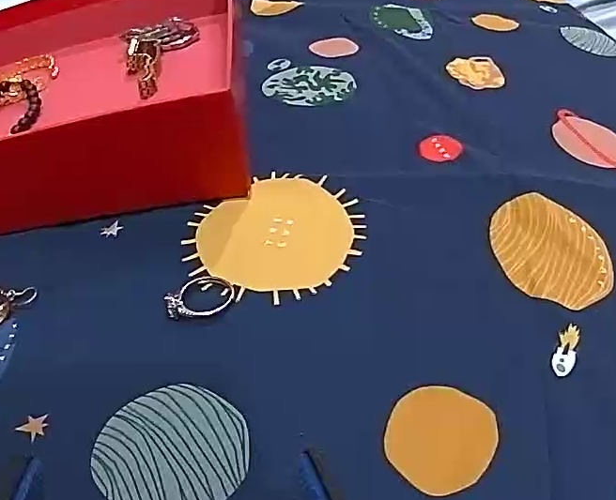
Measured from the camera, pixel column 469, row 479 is six inches away.
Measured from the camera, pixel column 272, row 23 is fifteen inches away.
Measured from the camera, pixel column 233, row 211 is nine inches away.
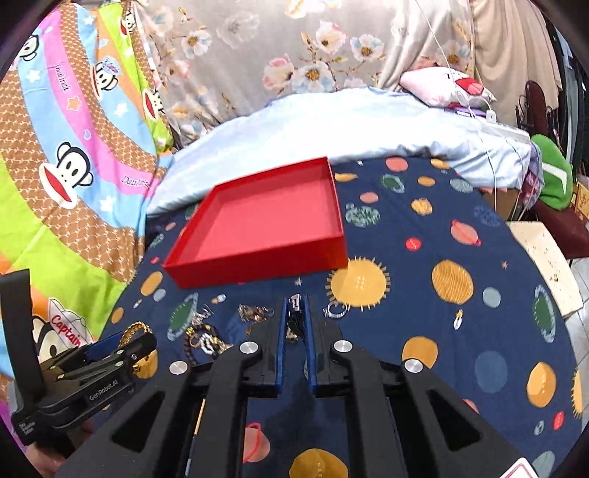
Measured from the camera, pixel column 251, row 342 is three inches away.
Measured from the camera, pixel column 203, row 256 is fourteen inches away.
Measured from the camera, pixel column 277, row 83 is thirty-eight inches away.
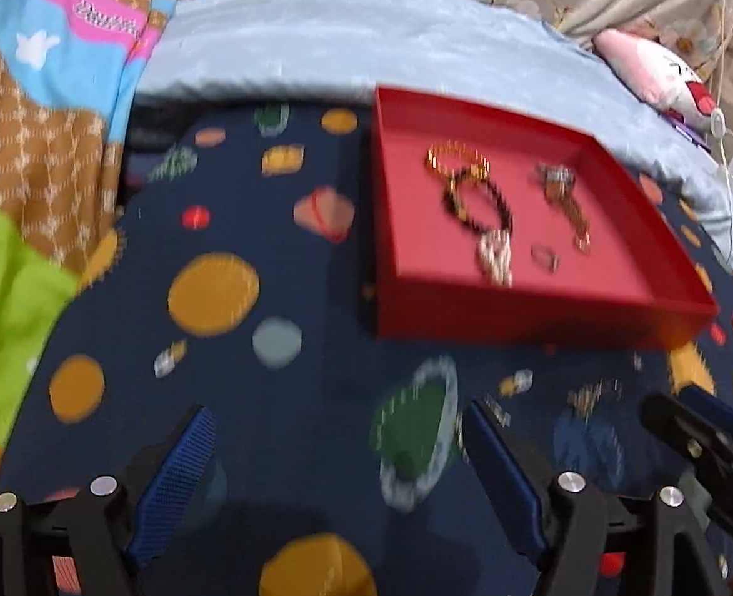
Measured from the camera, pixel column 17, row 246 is eight inches away.
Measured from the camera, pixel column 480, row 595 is five inches away.
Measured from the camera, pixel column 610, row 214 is twelve inches away.
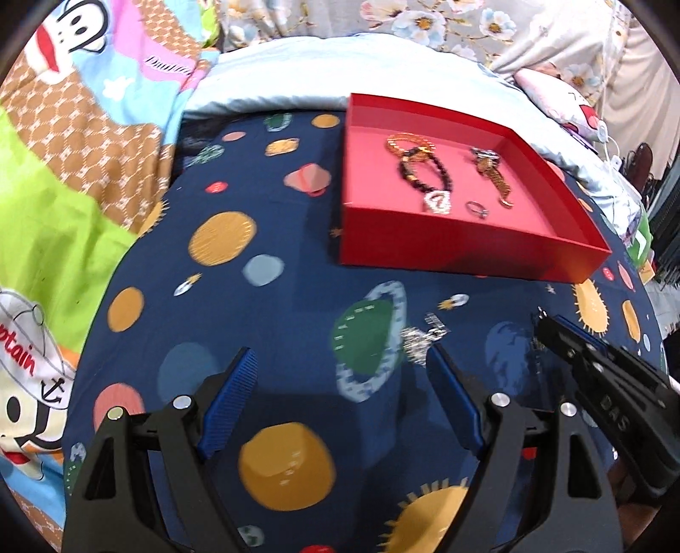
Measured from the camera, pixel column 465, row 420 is three inches away.
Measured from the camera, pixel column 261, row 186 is nine inches away.
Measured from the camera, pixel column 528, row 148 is ten inches away.
